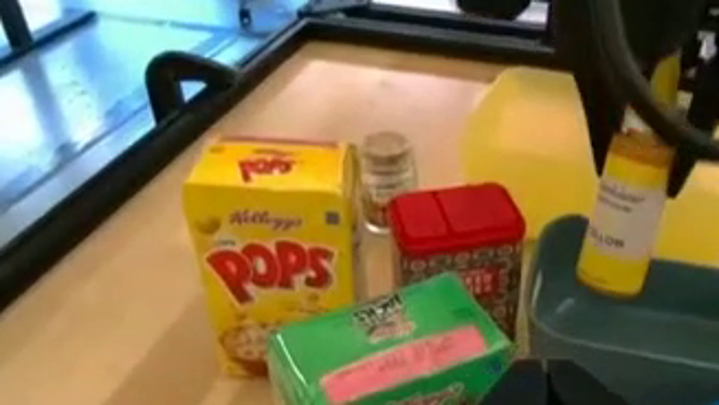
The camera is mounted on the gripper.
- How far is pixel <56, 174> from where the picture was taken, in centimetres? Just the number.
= 228.0
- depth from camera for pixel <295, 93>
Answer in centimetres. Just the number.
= 67.1
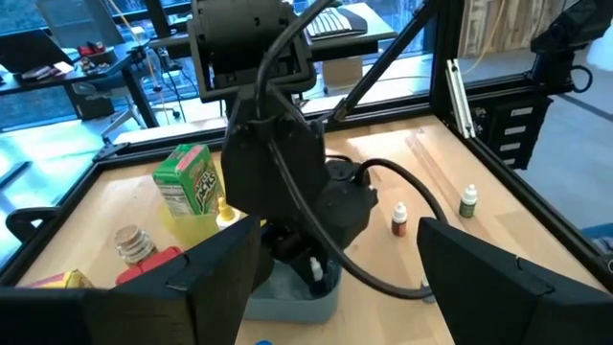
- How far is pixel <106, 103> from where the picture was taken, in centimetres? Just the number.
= 311.3
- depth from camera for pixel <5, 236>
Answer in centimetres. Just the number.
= 193.3
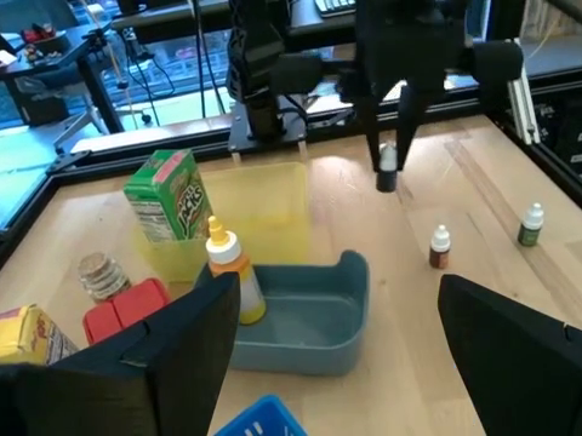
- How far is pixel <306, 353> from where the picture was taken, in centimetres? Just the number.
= 29.5
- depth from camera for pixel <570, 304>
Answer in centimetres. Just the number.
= 33.8
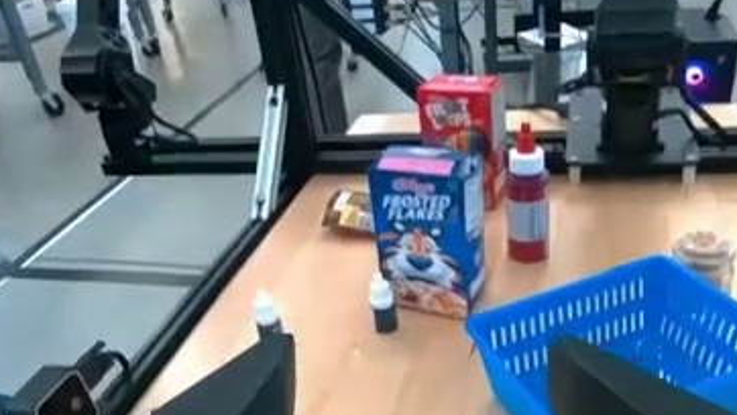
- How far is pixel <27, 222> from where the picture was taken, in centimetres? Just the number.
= 275.3
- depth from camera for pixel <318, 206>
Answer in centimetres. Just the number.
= 70.9
